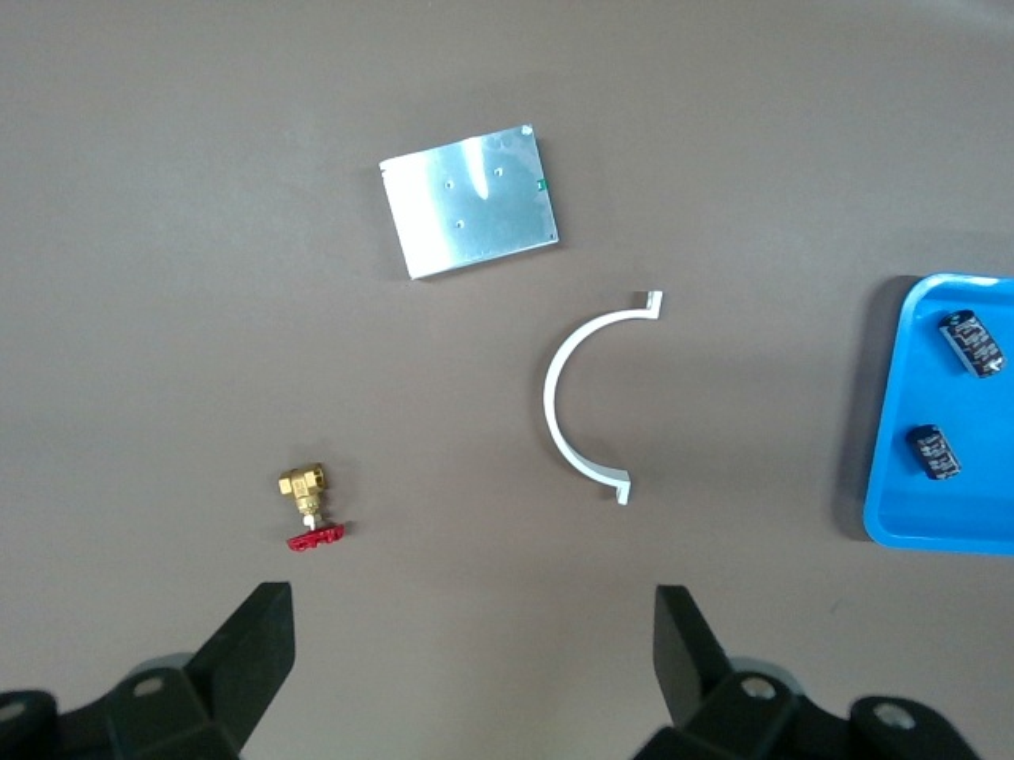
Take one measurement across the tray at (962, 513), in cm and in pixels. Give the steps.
Physical size ≈ 26.3 cm
Edges: (938, 274), (938, 550)
Apparent size = 550 - 274 = 276 px
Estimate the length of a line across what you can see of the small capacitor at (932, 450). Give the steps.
Physical size ≈ 5.4 cm
Edges: (918, 425), (947, 476)
Apparent size = √((947 - 918)² + (476 - 425)²) = 59 px
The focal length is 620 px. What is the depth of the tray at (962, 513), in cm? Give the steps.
Depth = focal length · physical size / apparent size = 620 · 26.3 / 276 = 59.1 cm
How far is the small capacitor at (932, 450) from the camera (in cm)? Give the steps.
Depth = focal length · physical size / apparent size = 620 · 5.4 / 59 = 56.7 cm
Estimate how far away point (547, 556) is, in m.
0.607
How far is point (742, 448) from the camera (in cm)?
59.7
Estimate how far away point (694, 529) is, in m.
0.608
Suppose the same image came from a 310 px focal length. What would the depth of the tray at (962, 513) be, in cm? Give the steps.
Depth = focal length · physical size / apparent size = 310 · 26.3 / 276 = 29.5 cm
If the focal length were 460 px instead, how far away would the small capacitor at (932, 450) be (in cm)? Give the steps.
Depth = focal length · physical size / apparent size = 460 · 5.4 / 59 = 42.1 cm
